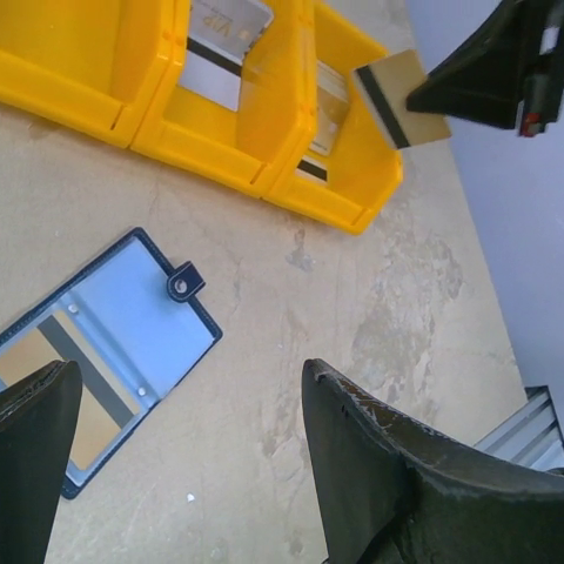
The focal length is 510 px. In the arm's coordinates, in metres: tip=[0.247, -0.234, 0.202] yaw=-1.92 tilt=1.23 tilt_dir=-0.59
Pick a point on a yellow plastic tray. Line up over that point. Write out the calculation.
Yellow plastic tray: pixel (67, 59)
Going straight down, the gripper lands at: (19, 412)
Offset right in the picture ≈ -0.002 m
Offset up in the picture ≈ 0.247 m
Picture right, in the arm's axes = (cos(yaw), sin(yaw)) = (cos(-1.92), sin(-1.92)) = (-0.342, -0.940)
Picture up, in the arm's axes = (-sin(yaw), cos(yaw)) = (0.940, -0.342)
Move = offset right · picture right + offset up · picture up = -0.002 · (-0.342, -0.940) + 0.247 · (0.940, -0.342) = (0.233, -0.083) m
New position = tip + move = (0.247, -0.234) + (0.233, -0.083) = (0.480, -0.317) m
Distance to move = √(0.233² + (-0.083)²) = 0.247 m
Lined up already (within 0.02 m)? 0.247 ≥ 0.02, so no
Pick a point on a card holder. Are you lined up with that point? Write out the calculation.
Card holder: pixel (122, 322)
Going straight down, the gripper lands at: (19, 412)
Offset right in the picture ≈ 0.057 m
Offset up in the picture ≈ 0.061 m
Picture right, in the arm's axes = (cos(yaw), sin(yaw)) = (cos(-1.92), sin(-1.92)) = (-0.342, -0.940)
Picture up, in the arm's axes = (-sin(yaw), cos(yaw)) = (0.940, -0.342)
Move = offset right · picture right + offset up · picture up = 0.057 · (-0.342, -0.940) + 0.061 · (0.940, -0.342) = (0.038, -0.074) m
New position = tip + move = (0.247, -0.234) + (0.038, -0.074) = (0.285, -0.308) m
Distance to move = √(0.038² + (-0.074)²) = 0.083 m
Lined up (within 0.02 m)? 0.083 ≥ 0.02, so no
